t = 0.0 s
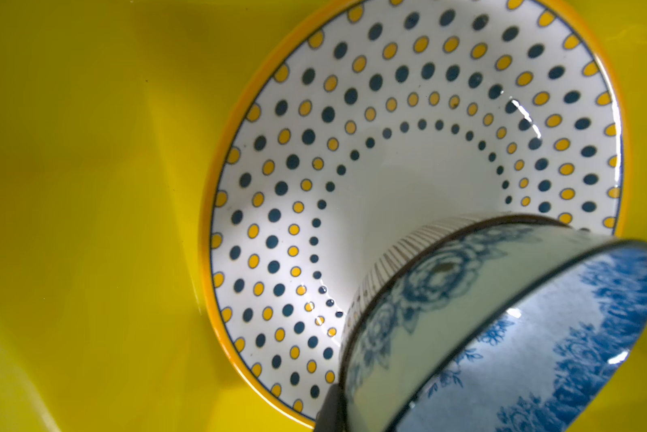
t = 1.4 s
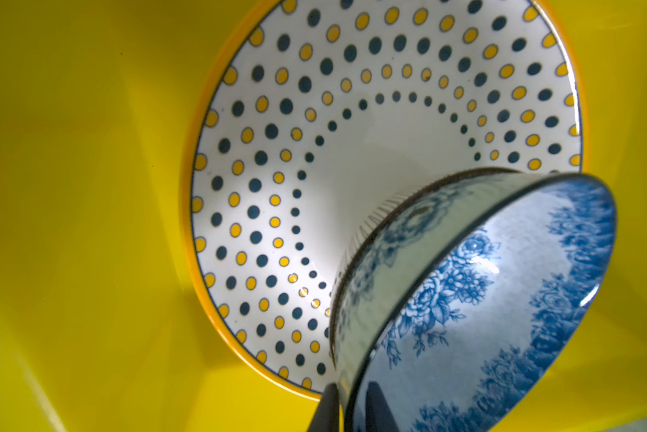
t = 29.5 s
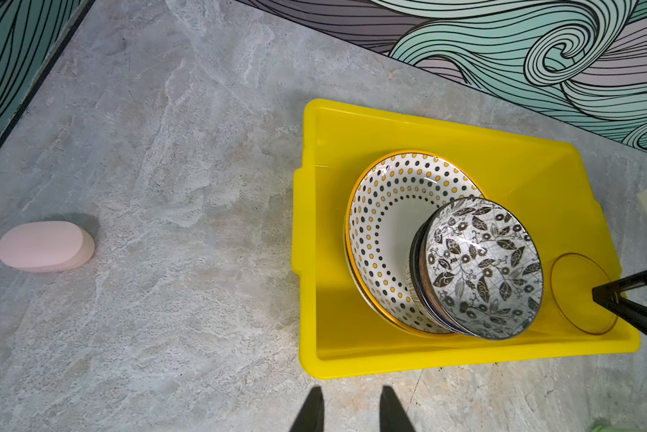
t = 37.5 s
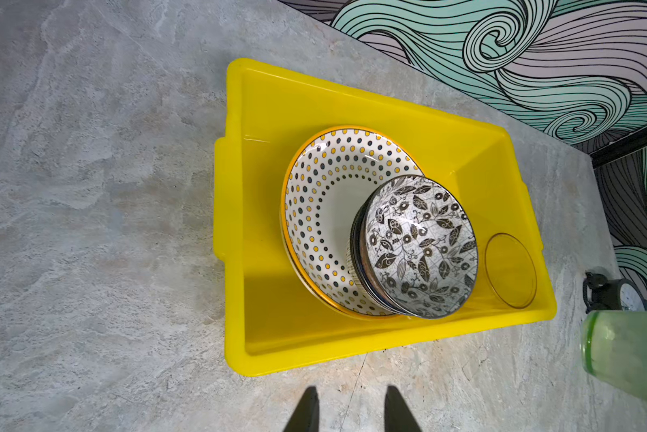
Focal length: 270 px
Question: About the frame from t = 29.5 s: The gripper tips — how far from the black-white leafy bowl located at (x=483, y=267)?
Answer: I estimate 0.234 m.

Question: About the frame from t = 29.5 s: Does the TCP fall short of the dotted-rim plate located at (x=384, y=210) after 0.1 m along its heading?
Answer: yep

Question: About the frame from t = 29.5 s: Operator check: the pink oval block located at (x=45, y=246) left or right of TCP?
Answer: Hmm, left.

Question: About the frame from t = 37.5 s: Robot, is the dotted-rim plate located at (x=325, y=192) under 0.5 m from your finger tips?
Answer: yep

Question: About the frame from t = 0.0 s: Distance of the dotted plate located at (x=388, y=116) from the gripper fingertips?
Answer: roughly 0.109 m

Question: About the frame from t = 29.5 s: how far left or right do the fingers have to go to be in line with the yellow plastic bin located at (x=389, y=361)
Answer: Best guess: 0.032 m to the right.

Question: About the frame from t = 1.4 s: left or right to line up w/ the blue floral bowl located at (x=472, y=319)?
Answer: Should be right.

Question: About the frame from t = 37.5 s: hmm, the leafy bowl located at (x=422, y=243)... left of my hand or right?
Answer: My answer: right.

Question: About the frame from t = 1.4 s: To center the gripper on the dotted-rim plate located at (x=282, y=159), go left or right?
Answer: Confirmed: left.

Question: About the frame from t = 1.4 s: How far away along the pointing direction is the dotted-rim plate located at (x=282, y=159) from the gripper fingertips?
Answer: Looks like 0.072 m.

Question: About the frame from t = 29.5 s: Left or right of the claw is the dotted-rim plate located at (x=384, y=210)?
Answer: It's right for the dotted-rim plate located at (x=384, y=210).

